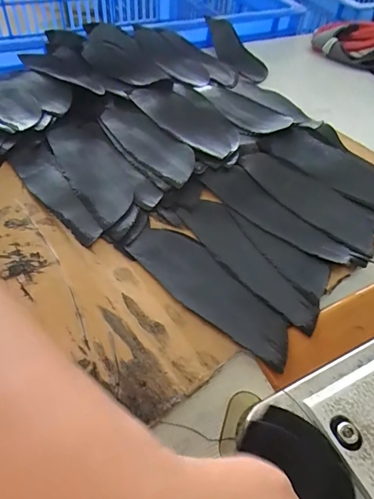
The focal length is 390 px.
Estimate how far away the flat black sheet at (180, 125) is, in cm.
38.0
